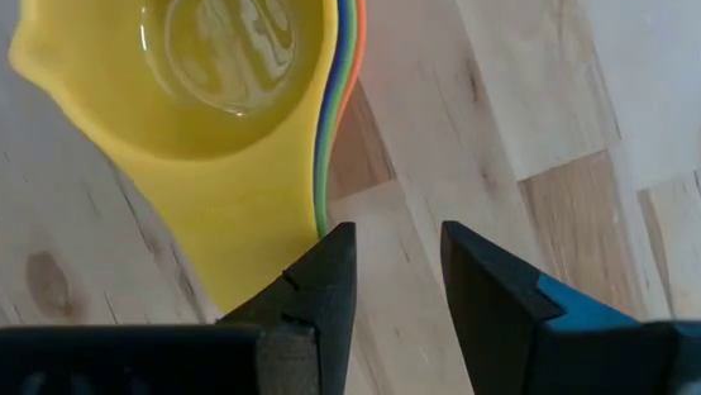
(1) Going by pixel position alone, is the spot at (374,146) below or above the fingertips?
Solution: Above
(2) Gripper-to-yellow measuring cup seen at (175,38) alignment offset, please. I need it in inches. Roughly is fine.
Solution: Left: 3 in and up: 2 in
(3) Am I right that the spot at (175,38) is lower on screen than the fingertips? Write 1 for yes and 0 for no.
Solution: 0
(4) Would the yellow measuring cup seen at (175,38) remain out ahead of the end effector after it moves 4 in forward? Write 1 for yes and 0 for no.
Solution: 0
